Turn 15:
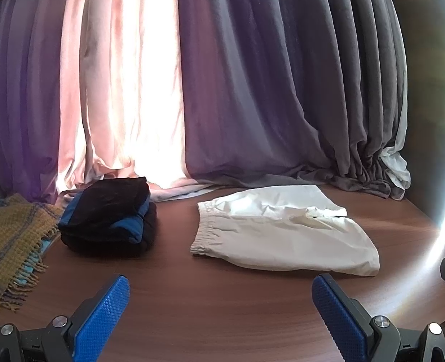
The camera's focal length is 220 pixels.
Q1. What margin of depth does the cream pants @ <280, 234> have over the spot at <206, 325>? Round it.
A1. about 19 cm

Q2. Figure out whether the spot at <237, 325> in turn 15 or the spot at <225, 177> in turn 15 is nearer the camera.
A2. the spot at <237, 325> in turn 15

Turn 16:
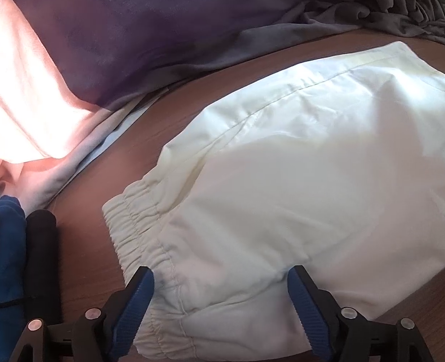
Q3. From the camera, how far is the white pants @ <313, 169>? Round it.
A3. about 13 cm

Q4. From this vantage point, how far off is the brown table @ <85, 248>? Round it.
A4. about 20 cm

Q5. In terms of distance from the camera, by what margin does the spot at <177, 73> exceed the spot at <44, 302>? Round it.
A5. about 17 cm

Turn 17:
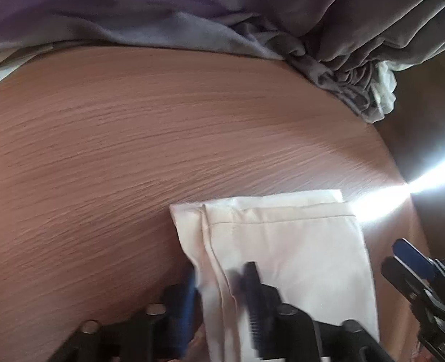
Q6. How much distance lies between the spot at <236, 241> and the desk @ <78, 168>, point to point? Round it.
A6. about 12 cm

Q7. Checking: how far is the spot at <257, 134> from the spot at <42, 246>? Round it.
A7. about 21 cm

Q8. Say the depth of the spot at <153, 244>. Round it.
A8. about 13 cm

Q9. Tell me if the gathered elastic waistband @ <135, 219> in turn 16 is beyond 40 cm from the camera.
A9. no

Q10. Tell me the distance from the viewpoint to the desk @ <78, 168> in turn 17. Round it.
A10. about 13 cm

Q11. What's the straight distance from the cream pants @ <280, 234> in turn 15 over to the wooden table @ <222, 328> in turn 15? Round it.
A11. about 26 cm

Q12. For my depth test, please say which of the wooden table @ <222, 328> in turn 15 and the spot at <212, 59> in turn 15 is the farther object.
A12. the spot at <212, 59> in turn 15

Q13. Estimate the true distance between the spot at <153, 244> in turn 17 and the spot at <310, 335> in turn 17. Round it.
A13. about 11 cm

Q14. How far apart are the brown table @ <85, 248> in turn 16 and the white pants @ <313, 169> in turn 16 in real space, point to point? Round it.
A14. about 23 cm

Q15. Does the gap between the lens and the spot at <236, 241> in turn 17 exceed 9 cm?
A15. yes

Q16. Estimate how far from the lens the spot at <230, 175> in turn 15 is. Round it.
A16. about 77 cm

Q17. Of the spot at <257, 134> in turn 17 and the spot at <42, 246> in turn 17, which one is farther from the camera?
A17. the spot at <257, 134> in turn 17

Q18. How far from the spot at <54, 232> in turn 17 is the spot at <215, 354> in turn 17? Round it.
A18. about 12 cm

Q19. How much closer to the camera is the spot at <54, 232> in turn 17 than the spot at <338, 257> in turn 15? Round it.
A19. 29 cm

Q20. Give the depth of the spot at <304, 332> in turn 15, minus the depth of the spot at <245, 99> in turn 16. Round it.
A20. 7 cm

